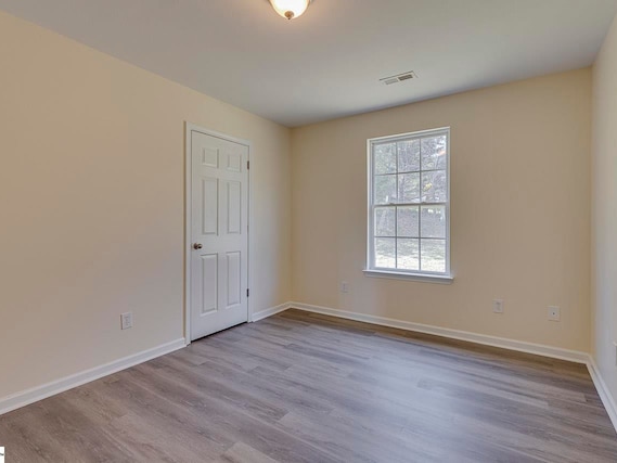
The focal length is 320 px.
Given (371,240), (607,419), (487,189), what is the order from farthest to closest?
(371,240)
(487,189)
(607,419)

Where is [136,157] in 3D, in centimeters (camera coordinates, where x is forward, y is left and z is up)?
(261, 142, 61)

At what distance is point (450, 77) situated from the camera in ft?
9.23

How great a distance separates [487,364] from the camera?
263cm

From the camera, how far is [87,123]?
231cm

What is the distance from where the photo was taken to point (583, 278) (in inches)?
105

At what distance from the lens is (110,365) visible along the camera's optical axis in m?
2.44

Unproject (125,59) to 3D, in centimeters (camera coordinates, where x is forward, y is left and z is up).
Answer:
(248, 144, 135)

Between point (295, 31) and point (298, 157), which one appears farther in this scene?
point (298, 157)

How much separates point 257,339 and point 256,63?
2.50m

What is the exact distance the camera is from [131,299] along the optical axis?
2594 millimetres

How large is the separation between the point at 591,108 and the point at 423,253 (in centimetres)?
180

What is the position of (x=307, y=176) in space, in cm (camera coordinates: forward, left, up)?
(422, 2, 73)

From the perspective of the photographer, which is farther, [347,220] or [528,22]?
[347,220]

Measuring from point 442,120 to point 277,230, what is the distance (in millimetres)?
2267

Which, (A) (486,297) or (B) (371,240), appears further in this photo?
(B) (371,240)

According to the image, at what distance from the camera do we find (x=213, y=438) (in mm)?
1721

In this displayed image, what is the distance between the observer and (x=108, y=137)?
2.44 m

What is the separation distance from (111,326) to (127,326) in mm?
128

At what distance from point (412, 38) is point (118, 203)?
248 centimetres

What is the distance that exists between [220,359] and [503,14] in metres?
3.17

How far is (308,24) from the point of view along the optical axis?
2.07 m

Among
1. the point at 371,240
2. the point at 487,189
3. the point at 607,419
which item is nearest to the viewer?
the point at 607,419
